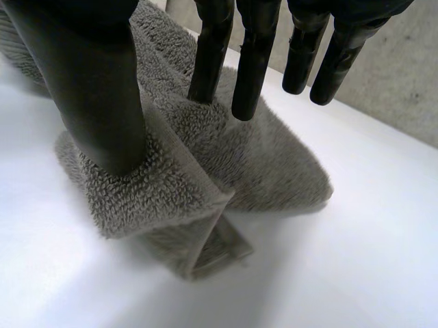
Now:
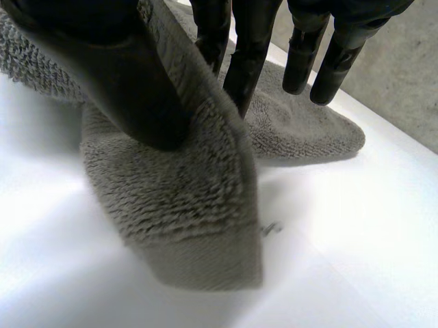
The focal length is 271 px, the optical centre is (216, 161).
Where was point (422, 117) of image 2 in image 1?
[401, 108]
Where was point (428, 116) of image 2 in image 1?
[406, 106]
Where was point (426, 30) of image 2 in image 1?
[389, 27]
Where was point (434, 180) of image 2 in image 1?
[424, 171]
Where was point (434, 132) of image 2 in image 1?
[415, 121]
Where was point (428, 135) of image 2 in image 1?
[409, 124]
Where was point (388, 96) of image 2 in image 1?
[366, 92]
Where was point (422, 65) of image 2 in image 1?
[392, 59]
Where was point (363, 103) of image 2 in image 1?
[343, 102]
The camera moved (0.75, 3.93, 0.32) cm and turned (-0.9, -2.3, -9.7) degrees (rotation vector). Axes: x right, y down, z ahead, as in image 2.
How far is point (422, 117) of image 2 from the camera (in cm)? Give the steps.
Match in image 1: (401, 108)
Lens distortion: small
Corrected for the turn = (401, 108) rotated by (0.9, 2.3, 9.7) degrees = (425, 136)
Parallax in y = 136 - 117 = 19 px
Pixels from centre = 136 - 161 = -25 px
Depth = (focal length × move down - pixels from centre × move ahead) / parallax = (271 × 3.93 - (-25) × 0.32) / 19 = (1065.03 - (-8)) / 19 = 1073.03 / 19 = 56.5 cm
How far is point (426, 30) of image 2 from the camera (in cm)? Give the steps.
Match in image 1: (389, 27)
Lens distortion: small
Corrected for the turn = (389, 27) rotated by (0.9, 2.3, 9.7) degrees = (427, 51)
Parallax in y = 51 - 30 = 21 px
Pixels from centre = 51 - 161 = -110 px
Depth = (focal length × move down - pixels from centre × move ahead) / parallax = (271 × 3.93 - (-110) × 0.32) / 21 = (1065.03 - (-35.2)) / 21 = 1100.23 / 21 = 52.4 cm
